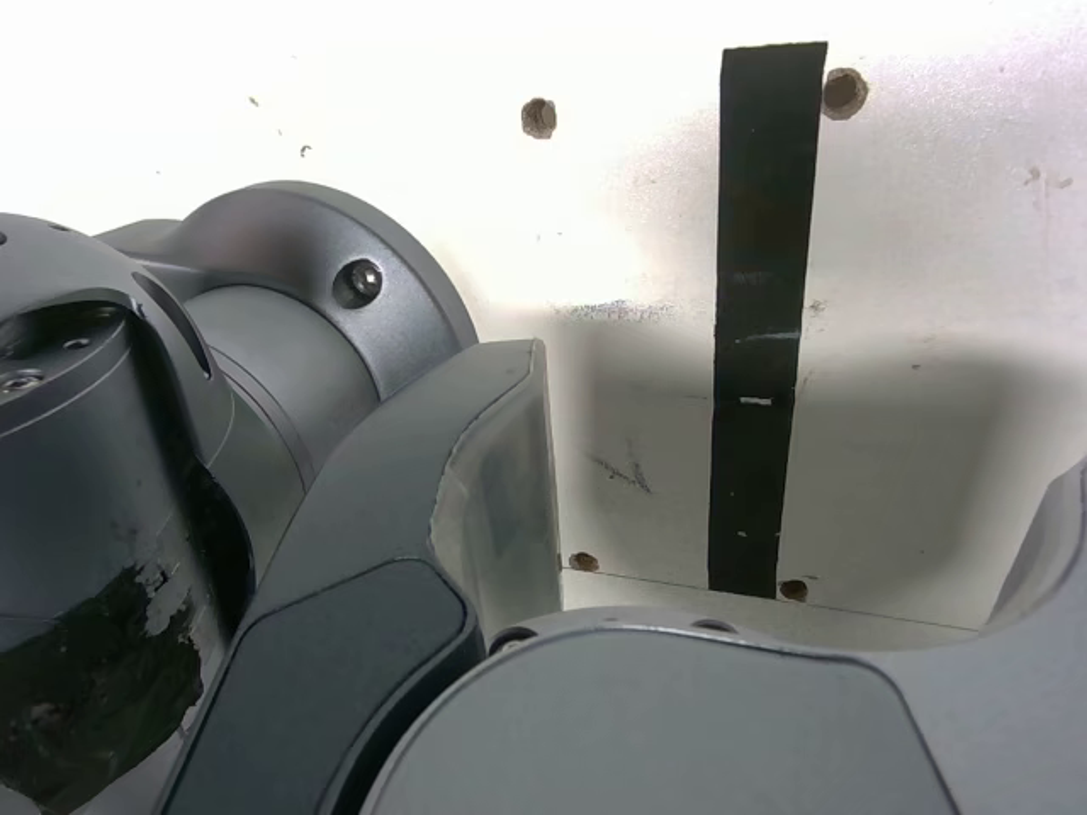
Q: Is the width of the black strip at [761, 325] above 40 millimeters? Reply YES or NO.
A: NO.
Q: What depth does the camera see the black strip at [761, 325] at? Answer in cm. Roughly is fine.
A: 16
